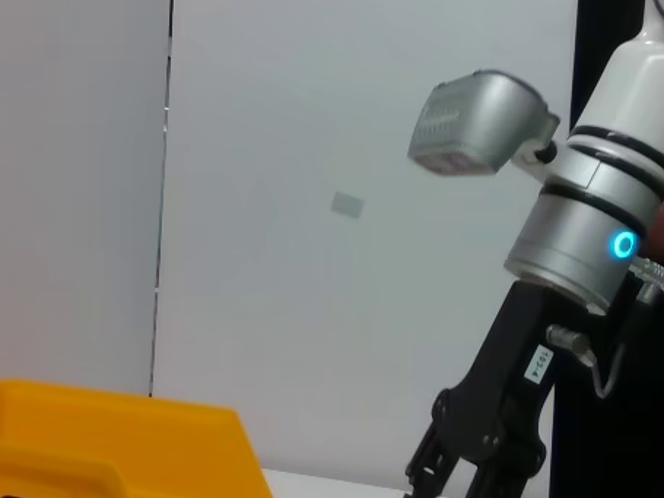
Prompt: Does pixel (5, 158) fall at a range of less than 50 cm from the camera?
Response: No

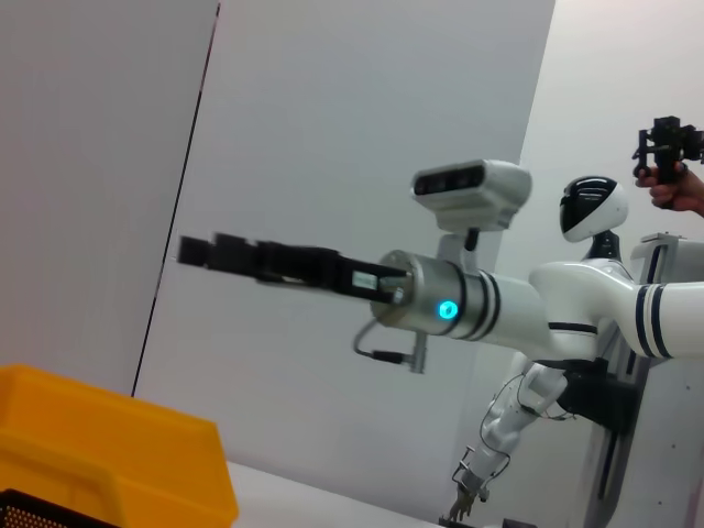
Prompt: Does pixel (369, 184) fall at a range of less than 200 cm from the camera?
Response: Yes

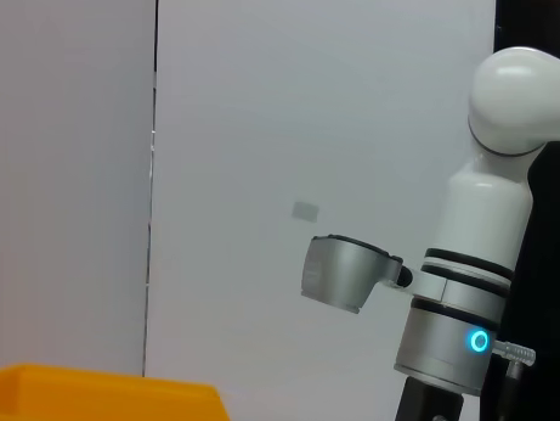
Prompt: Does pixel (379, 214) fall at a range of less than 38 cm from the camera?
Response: No

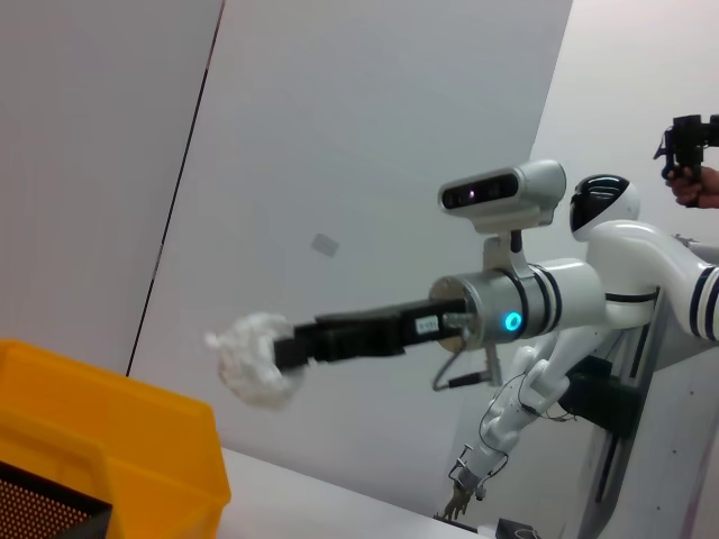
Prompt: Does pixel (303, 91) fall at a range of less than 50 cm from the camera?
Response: No

